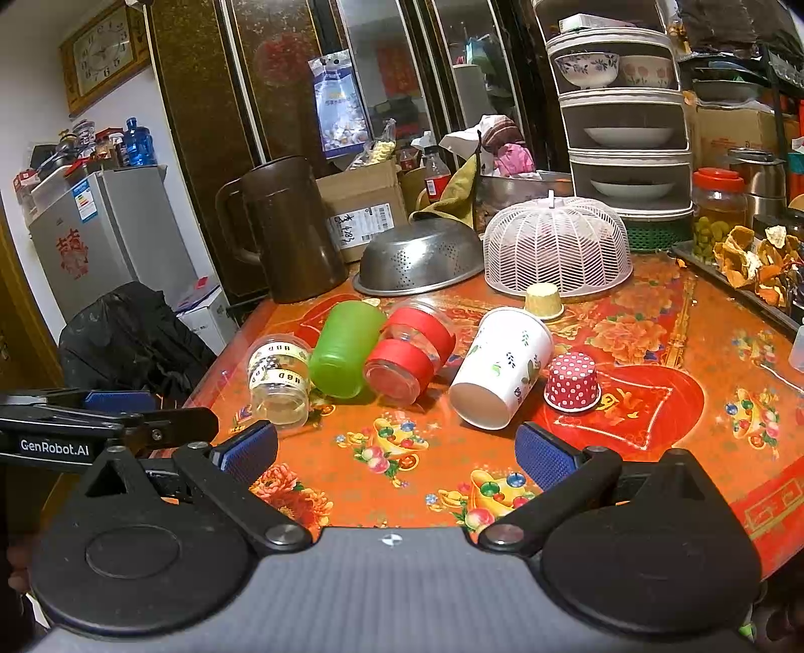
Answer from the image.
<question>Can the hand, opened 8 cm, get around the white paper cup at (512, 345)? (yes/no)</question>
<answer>yes</answer>
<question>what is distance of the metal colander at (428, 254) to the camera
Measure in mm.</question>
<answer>around 570 mm</answer>
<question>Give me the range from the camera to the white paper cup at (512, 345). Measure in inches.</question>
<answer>around 10.7 in</answer>
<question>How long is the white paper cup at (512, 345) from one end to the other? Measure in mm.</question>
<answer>around 98 mm</answer>
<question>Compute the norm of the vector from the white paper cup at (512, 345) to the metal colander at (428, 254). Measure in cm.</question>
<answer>around 32.9 cm</answer>
